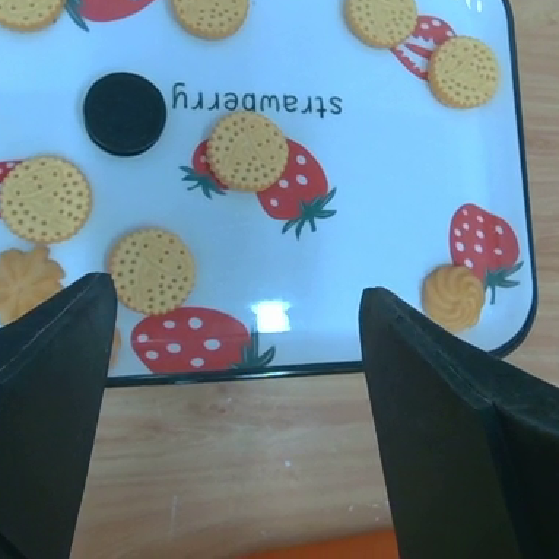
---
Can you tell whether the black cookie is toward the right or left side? left
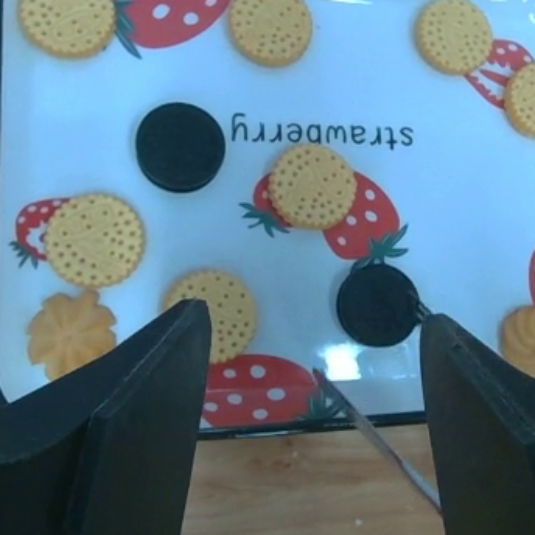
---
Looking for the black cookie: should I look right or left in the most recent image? left
